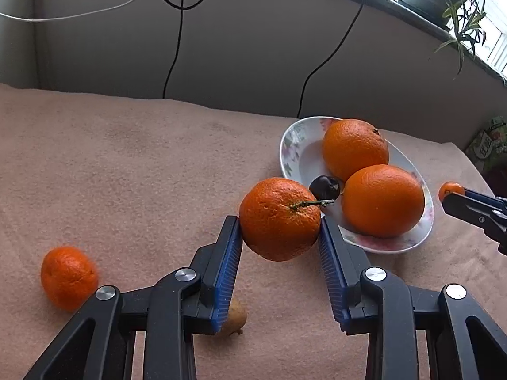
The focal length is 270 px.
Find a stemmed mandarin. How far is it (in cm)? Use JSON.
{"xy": [280, 218], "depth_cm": 10.3}
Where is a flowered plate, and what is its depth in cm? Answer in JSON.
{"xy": [291, 147], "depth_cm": 26.7}
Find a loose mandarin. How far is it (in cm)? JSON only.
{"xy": [67, 278], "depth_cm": 10.8}
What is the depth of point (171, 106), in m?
0.292
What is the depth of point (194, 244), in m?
0.186
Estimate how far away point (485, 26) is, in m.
1.352
